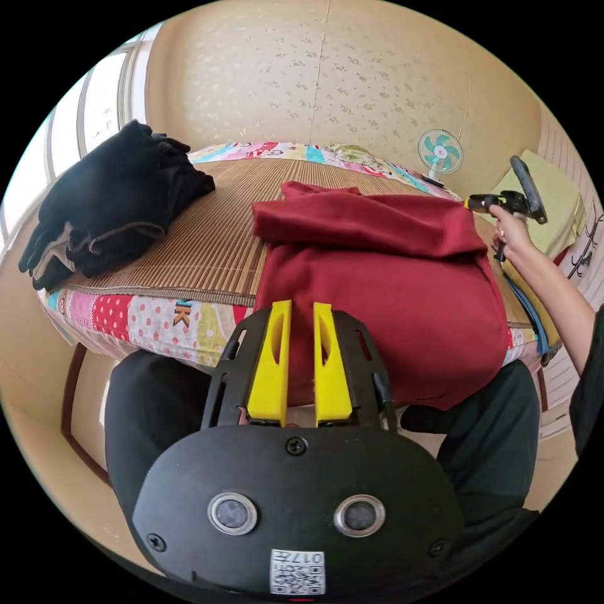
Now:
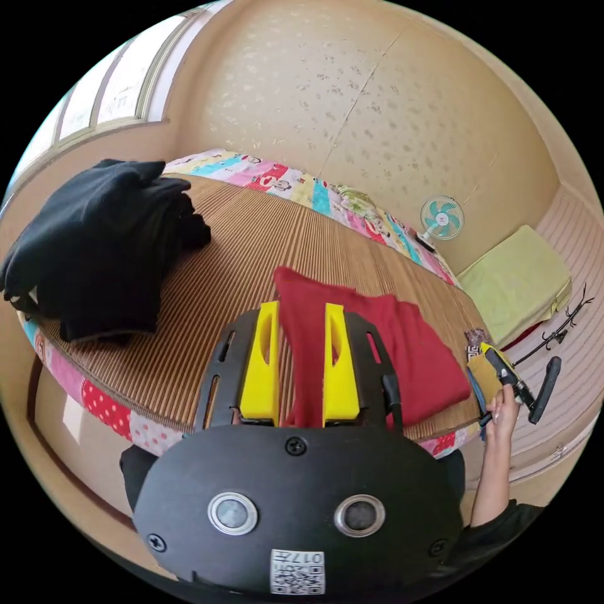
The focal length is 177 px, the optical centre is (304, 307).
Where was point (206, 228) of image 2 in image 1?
[209, 177]
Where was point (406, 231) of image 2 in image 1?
[410, 173]
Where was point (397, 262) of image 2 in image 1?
[403, 189]
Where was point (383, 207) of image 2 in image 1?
[381, 156]
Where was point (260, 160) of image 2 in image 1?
[250, 143]
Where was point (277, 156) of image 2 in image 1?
[265, 135]
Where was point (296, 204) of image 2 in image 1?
[290, 160]
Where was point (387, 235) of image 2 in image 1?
[388, 173]
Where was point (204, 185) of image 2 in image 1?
[203, 166]
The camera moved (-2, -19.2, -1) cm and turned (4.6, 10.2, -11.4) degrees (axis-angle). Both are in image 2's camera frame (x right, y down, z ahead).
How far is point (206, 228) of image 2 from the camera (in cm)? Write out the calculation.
Same point in image 1: (209, 177)
Lens distortion: too large to triangulate
Estimated depth ~ 36.5 cm
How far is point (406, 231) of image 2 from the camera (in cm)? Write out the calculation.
Same point in image 1: (410, 173)
Lens distortion: too large to triangulate
Estimated depth ~ 132.7 cm
